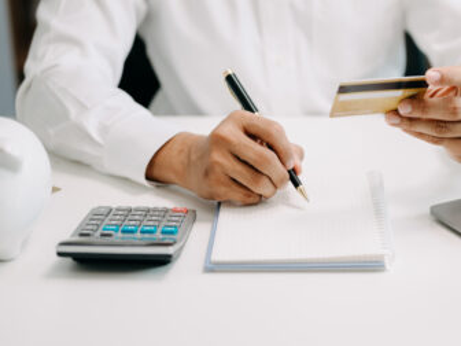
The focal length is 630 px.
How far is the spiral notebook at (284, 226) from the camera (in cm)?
62.0
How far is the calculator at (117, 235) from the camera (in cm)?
58.4
